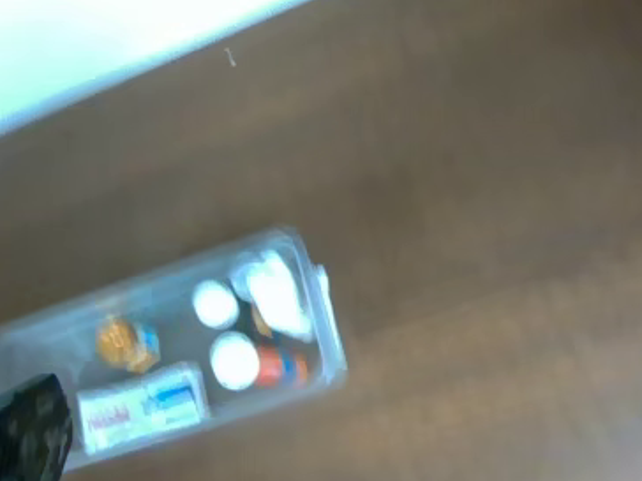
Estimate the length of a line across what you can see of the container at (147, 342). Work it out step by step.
True span ≈ 15.7 cm
Edge pixels: (134, 278), (187, 433)
Span in pixels = √((187 − 134)² + (433 − 278)²) = 164 px
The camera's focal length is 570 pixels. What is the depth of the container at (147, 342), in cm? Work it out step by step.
Distance = focal length × true span ÷ span in pixels = 570 × 15.7 ÷ 164 = 54.6 cm
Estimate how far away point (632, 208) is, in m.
0.52
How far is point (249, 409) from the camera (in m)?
0.54
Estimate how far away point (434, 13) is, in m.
0.64
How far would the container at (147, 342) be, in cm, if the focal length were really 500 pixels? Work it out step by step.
Distance = focal length × true span ÷ span in pixels = 500 × 15.7 ÷ 164 = 47.9 cm
